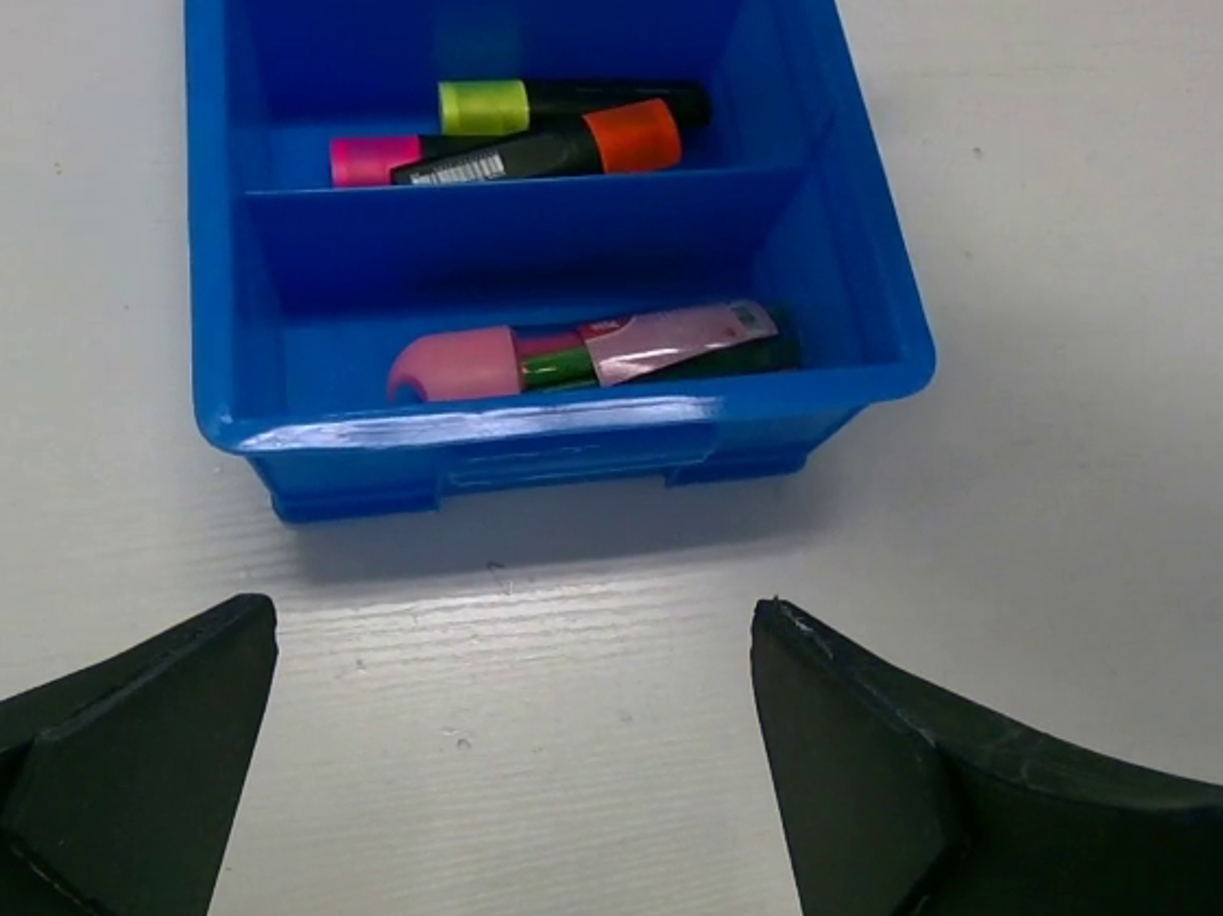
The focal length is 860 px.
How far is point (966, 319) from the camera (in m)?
0.343
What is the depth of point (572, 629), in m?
0.294
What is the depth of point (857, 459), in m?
0.322
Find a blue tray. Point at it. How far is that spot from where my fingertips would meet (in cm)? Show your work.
Where the fingertips would meet: pixel (508, 617), depth ≈ 14.9 cm
Blue tray: pixel (317, 278), depth ≈ 29.6 cm
Ahead = object depth - fingertip depth = 29.6 - 14.9 = 14.7 cm
Right of the fingertips ≈ -7.2 cm
Down from the fingertips ≈ -10.1 cm
Distance = √(ahead² + right² + down²) = √(14.7² + (-7.2)² + (-10.1)²) = 19.2 cm
